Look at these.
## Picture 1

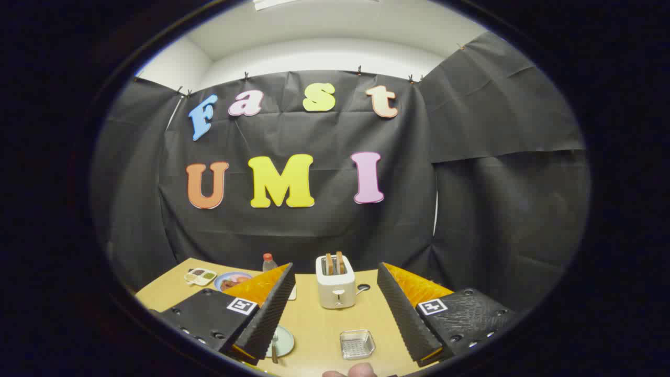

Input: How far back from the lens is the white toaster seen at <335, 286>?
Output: Around 42.8 cm
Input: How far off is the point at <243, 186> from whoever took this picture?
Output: Around 80.6 cm
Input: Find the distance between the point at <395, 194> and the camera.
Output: Around 90.5 cm
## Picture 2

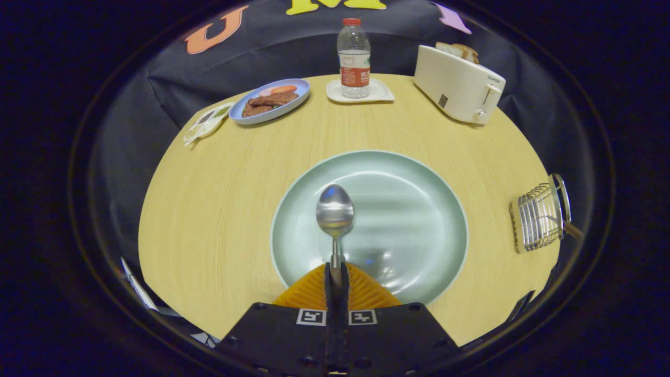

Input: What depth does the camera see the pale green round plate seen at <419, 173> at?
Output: Around 18.0 cm
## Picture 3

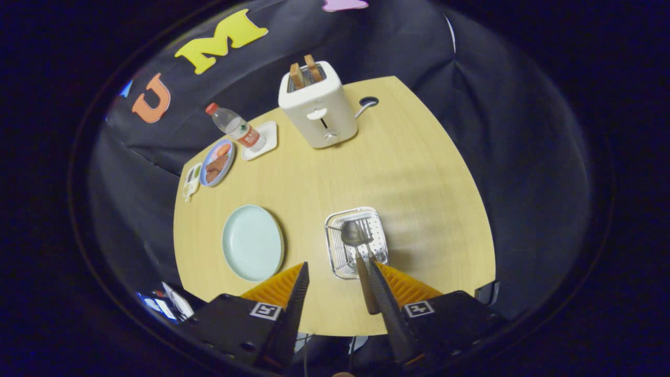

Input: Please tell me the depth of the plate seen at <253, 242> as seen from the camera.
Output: Around 34.5 cm
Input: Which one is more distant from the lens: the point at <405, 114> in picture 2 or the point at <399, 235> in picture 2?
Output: The point at <405, 114> in picture 2
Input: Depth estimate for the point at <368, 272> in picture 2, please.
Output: Around 14.7 cm
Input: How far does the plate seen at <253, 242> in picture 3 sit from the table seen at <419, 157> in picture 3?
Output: Around 43.4 cm
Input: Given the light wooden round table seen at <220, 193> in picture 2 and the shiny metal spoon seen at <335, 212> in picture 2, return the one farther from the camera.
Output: The light wooden round table
